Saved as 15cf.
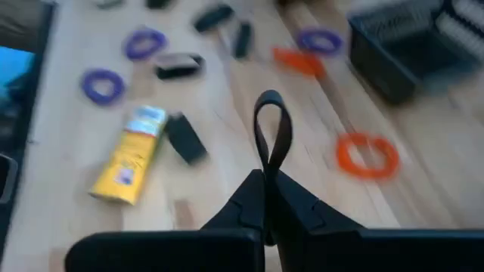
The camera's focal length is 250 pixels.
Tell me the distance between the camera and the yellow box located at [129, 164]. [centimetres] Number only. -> 21.3
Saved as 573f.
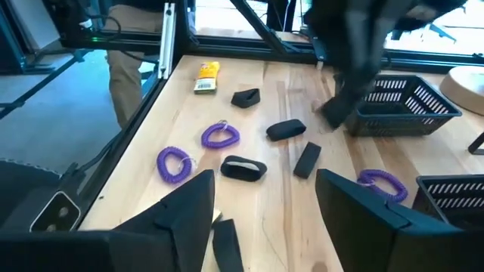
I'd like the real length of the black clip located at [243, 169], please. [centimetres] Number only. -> 5.3
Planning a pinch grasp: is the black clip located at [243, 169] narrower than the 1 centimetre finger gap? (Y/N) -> N
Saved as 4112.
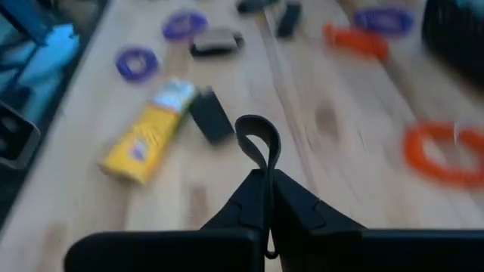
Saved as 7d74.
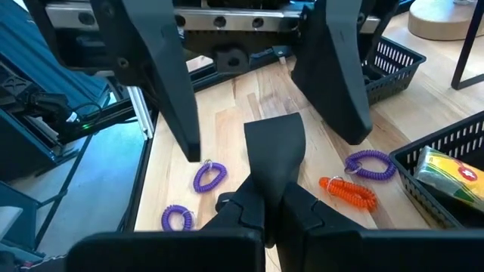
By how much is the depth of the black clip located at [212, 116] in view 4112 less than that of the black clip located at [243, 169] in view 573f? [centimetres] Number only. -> 12.3
